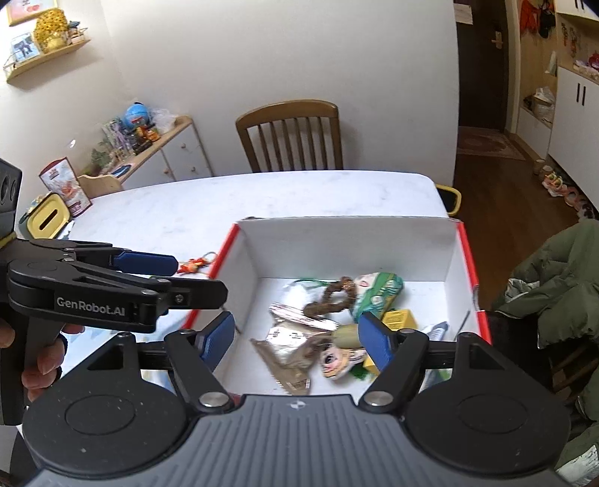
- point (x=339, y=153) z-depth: 113.4 cm
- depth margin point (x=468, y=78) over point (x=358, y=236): 161.3 cm
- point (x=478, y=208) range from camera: 152.2 cm
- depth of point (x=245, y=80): 109.3 cm
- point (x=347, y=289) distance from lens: 32.6 cm
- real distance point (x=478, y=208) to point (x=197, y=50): 183.7 cm
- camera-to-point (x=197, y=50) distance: 99.7 cm
